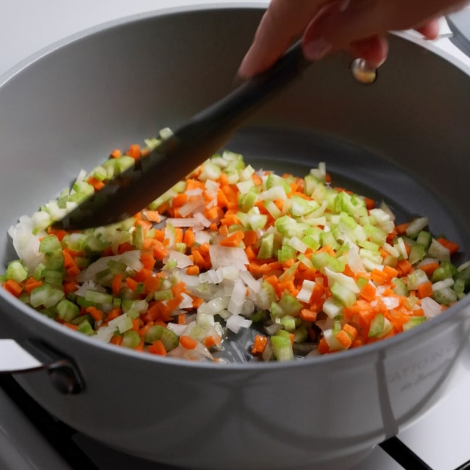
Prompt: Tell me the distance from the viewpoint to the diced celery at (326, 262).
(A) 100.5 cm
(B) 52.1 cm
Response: B

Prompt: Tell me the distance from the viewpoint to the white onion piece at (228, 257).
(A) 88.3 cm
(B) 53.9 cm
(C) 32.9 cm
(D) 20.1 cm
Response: B

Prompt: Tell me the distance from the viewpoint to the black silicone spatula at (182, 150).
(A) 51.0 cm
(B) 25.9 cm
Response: A

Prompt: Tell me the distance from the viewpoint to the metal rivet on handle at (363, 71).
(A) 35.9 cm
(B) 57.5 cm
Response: B

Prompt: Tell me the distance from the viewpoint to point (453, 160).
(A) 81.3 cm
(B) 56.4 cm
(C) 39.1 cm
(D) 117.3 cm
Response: B

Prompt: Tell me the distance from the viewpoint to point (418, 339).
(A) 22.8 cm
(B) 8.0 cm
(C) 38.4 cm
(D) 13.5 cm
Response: C

